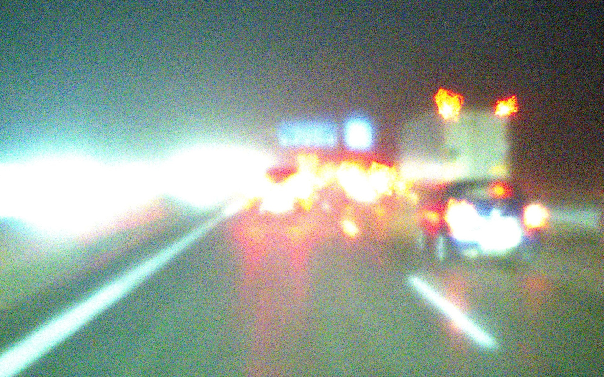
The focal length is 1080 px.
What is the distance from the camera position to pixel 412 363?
8.62 metres

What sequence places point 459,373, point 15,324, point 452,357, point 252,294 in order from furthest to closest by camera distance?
point 252,294 > point 15,324 > point 452,357 > point 459,373

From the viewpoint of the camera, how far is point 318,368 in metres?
8.45

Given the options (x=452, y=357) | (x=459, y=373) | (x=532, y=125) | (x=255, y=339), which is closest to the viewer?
(x=459, y=373)

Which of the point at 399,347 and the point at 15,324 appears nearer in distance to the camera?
the point at 399,347

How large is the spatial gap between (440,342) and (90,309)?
13.7 ft

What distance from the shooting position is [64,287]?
14.0m

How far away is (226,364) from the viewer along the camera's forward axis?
8.70 m

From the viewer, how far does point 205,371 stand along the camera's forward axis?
8.28 m

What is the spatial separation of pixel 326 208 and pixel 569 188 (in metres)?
14.1

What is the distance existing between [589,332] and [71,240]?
803 cm

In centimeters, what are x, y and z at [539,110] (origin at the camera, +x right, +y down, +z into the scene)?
(907, -279, 4078)

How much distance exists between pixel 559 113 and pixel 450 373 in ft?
111

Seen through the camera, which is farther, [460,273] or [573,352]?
[460,273]

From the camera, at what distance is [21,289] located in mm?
12438

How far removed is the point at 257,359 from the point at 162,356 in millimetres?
824

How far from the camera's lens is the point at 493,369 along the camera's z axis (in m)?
8.46

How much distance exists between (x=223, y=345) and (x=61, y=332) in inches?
71.6

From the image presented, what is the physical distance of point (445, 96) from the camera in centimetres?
4120

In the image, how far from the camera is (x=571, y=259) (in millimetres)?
15869

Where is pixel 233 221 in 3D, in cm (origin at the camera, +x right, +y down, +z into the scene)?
(-183, 102, 2967)

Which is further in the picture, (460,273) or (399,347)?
(460,273)

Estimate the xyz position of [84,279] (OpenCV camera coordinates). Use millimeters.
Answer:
(-3049, 1330, 15258)
